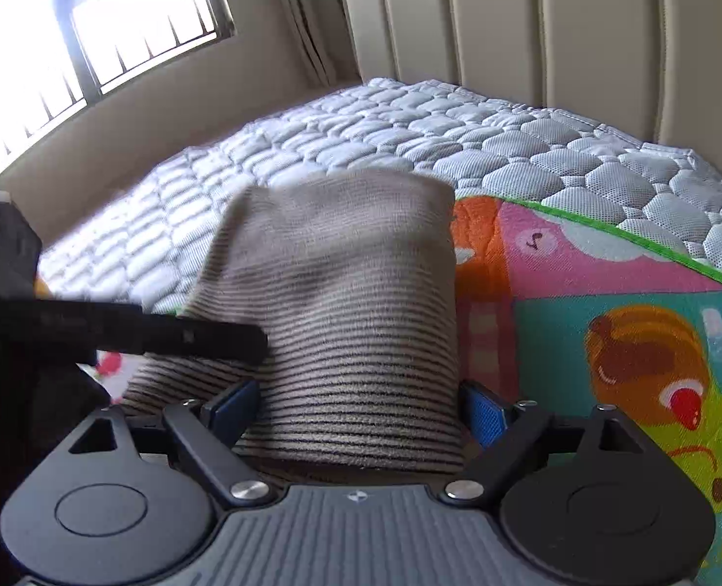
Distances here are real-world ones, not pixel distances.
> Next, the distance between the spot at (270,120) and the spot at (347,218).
Looks like 0.628m.
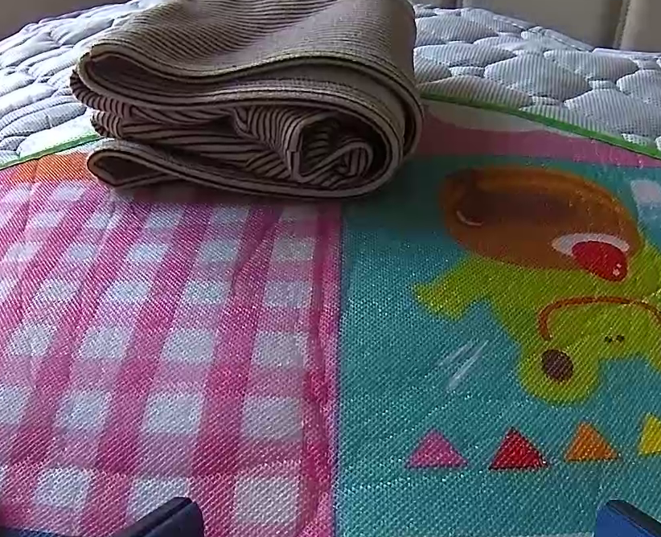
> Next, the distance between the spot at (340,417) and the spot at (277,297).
Looks like 0.059m.
